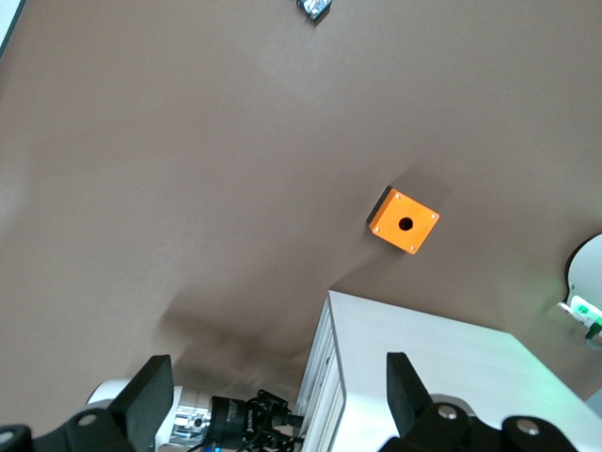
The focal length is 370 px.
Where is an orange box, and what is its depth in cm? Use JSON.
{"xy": [400, 220], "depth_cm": 55.1}
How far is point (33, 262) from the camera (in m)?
0.64
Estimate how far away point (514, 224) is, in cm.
61.6
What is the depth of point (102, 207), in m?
0.61
